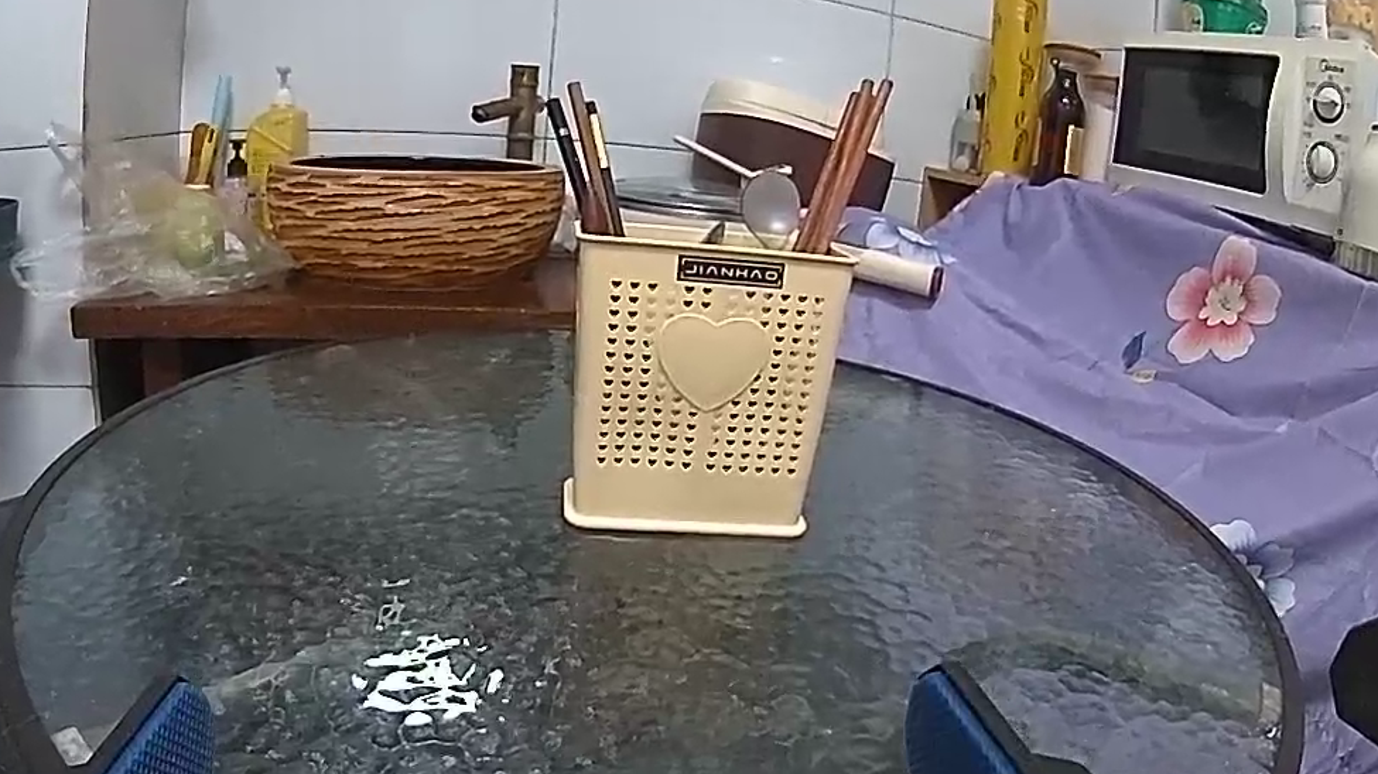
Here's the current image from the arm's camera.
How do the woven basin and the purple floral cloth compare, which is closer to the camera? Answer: purple floral cloth
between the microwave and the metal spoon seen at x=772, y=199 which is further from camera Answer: microwave
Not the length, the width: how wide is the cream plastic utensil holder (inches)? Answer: 5.2
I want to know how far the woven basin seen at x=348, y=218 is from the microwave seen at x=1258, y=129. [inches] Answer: 44.6
